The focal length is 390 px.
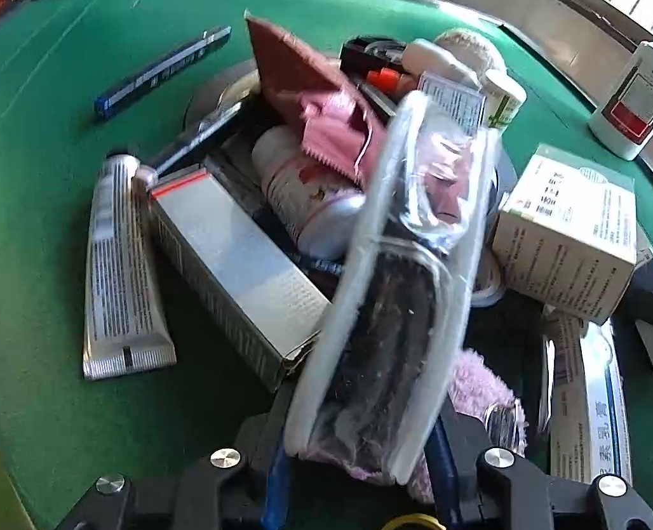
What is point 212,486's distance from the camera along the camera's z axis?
0.067 m

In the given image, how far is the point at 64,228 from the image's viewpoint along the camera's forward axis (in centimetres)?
15.4

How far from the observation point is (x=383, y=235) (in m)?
0.087

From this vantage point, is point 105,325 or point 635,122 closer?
point 105,325

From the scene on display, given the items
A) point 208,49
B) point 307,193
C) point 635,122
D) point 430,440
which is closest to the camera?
point 430,440

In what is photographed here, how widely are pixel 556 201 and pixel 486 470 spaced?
136mm

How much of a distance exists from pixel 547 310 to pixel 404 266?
12.9 cm

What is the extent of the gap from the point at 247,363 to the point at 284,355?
0.124ft

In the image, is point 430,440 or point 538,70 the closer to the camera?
point 430,440

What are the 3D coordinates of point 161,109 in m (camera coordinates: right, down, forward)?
(-0.105, -0.098, 0.216)

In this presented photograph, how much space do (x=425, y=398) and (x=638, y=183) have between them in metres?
0.422

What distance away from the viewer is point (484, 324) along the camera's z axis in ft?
0.546

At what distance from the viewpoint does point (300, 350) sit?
10.8cm

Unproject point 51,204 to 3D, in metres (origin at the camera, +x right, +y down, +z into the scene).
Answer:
(-0.140, -0.032, 0.160)

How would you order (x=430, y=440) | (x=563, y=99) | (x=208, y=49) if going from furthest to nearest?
(x=563, y=99) → (x=208, y=49) → (x=430, y=440)

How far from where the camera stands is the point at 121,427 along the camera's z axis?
114mm

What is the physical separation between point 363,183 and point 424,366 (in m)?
0.086

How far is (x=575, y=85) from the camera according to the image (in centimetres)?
44.3

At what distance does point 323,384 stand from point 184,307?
3.28 inches

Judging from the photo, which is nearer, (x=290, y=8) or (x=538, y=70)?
(x=290, y=8)

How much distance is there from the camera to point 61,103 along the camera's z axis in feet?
0.676

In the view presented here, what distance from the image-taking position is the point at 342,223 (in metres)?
0.143

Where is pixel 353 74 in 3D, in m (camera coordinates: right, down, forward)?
(0.017, -0.137, 0.256)
